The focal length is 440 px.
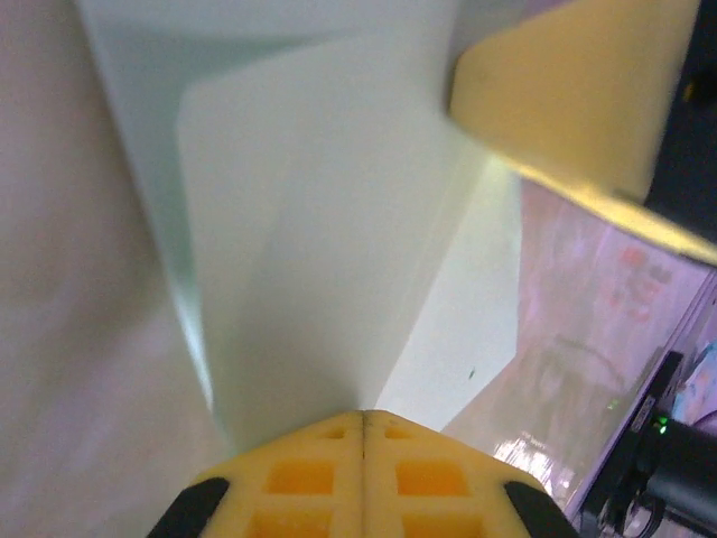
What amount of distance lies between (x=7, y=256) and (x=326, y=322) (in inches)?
1.90

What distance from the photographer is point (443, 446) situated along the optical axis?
0.07m

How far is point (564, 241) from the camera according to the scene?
6.04 inches

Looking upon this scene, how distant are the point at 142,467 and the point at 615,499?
1.120 feet

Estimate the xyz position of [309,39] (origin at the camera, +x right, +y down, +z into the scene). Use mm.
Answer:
(-7, -34, 65)

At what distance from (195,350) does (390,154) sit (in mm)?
49

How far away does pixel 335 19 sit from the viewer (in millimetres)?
68

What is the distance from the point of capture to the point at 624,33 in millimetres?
65

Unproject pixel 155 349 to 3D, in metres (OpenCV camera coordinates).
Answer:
(-0.028, 0.011, 0.059)

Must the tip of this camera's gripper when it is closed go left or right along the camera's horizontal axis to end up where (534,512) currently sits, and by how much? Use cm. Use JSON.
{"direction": "right", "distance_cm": 2.2}

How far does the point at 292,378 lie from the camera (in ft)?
0.26

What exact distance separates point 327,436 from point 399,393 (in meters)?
0.03

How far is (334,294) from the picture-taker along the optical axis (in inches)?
3.18

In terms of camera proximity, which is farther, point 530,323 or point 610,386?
point 610,386

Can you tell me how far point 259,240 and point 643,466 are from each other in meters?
0.36

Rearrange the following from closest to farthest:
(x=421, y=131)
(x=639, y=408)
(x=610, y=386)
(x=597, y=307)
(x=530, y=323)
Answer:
(x=421, y=131)
(x=530, y=323)
(x=597, y=307)
(x=610, y=386)
(x=639, y=408)

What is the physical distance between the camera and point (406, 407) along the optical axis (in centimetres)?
10.6

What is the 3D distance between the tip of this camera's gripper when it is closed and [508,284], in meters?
0.06

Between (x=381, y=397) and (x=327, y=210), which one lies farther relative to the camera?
(x=381, y=397)

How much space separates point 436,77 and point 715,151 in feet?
0.16

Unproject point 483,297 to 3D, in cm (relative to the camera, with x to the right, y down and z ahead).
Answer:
(3.4, 0.8, 12.1)

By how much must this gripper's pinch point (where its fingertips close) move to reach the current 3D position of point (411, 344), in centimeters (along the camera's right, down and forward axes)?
(1.1, -1.2, 0.7)

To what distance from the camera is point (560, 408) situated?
19.6 cm

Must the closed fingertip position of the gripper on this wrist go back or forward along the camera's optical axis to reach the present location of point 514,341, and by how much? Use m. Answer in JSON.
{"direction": "forward", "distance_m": 0.048}

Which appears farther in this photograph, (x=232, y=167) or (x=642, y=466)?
(x=642, y=466)

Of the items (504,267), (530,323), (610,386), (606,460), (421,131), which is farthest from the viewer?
(606,460)

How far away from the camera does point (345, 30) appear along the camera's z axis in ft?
0.23
